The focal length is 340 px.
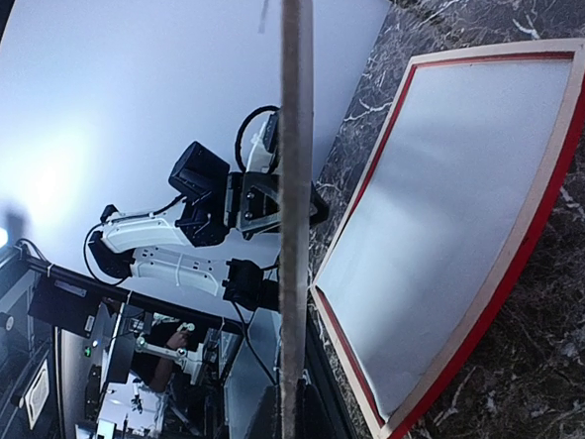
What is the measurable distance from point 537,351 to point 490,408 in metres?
0.06

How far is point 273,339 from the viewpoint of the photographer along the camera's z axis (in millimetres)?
727

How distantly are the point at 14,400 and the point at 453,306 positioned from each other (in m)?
5.20

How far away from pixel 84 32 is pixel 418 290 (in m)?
0.88

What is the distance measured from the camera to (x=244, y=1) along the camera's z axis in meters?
0.69

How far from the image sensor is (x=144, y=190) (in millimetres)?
786

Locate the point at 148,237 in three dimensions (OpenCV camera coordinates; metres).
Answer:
(-0.236, 0.029, 0.524)

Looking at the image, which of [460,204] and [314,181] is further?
[314,181]

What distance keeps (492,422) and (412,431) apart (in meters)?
0.10

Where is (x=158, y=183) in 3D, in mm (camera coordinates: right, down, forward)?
(-328, -88, 787)

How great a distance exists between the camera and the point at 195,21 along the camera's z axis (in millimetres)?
680

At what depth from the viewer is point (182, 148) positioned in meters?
0.77

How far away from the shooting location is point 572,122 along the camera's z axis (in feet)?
0.65

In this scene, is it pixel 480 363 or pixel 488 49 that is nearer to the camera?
pixel 480 363

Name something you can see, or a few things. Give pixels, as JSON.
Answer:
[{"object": "board", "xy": [295, 186]}]

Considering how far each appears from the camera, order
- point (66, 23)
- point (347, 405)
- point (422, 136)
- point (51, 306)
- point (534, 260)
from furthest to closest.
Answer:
point (51, 306)
point (66, 23)
point (422, 136)
point (347, 405)
point (534, 260)

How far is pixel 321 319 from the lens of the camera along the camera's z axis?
0.55 metres

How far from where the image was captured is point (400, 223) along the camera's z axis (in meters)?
0.43
